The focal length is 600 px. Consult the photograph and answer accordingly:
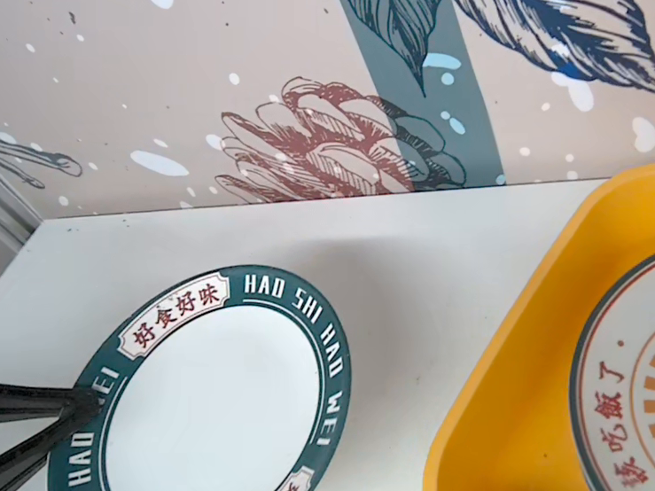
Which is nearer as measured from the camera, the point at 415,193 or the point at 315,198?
the point at 415,193

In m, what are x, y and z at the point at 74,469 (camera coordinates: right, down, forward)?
(-0.140, 0.119, 0.364)

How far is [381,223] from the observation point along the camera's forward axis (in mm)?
513

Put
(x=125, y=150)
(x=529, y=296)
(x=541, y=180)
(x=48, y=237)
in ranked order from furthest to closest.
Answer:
(x=48, y=237), (x=125, y=150), (x=541, y=180), (x=529, y=296)

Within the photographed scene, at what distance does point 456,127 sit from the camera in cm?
47.9

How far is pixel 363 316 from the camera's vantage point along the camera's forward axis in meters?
0.455

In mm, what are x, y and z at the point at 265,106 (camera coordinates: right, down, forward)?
(-51, -116, 544)

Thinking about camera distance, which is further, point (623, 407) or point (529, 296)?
point (529, 296)

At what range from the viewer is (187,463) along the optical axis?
354 millimetres

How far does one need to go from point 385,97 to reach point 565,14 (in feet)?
0.515

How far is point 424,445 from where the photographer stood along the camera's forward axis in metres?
0.370

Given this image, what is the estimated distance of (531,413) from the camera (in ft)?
1.093

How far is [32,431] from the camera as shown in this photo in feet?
1.391

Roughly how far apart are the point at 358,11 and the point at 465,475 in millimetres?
311

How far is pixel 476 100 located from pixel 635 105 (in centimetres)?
11.7

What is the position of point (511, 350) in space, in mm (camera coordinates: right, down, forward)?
(100, 53, 311)

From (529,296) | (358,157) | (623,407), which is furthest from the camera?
(358,157)

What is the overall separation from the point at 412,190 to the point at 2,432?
35.2 cm

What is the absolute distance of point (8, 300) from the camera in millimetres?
711

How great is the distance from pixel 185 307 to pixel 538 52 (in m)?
0.293

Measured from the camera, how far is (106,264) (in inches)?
26.28

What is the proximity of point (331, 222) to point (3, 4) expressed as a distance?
1.124 ft
